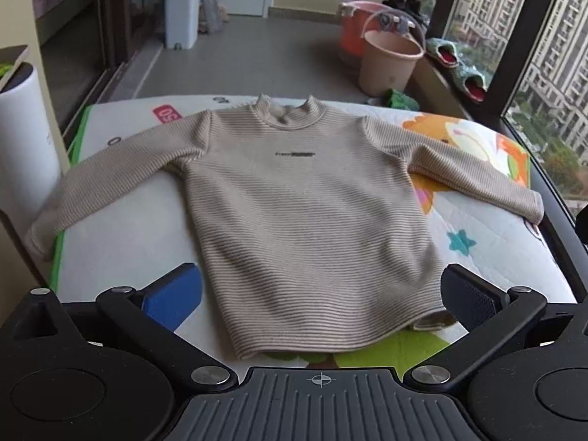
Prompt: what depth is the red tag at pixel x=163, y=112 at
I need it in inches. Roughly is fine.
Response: 22

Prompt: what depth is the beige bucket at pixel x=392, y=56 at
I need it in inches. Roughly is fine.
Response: 62

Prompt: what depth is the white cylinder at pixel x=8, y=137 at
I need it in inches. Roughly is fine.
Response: 14

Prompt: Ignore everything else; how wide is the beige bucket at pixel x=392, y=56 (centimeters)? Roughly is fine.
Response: 24

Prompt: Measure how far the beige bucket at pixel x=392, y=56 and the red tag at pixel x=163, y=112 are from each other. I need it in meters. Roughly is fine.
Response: 1.24

